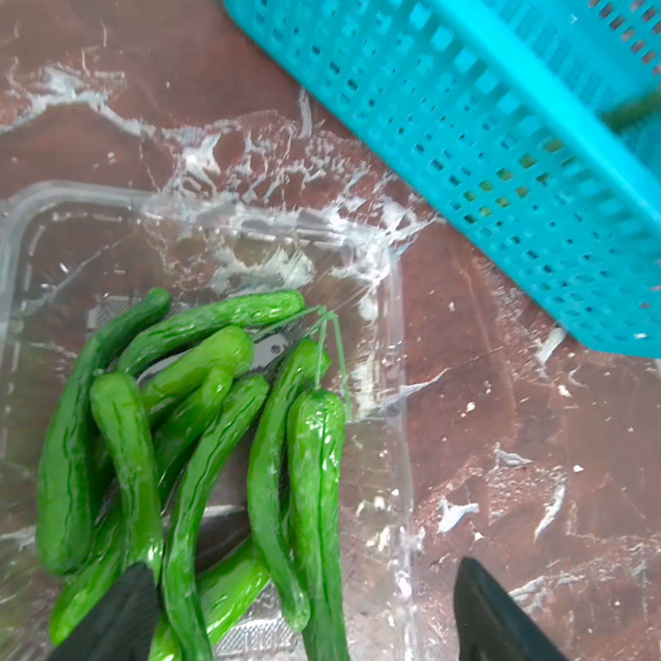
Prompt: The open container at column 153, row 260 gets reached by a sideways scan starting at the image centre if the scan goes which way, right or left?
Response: left

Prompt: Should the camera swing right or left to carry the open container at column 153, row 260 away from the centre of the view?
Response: right

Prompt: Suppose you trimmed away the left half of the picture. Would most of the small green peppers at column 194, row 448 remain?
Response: no

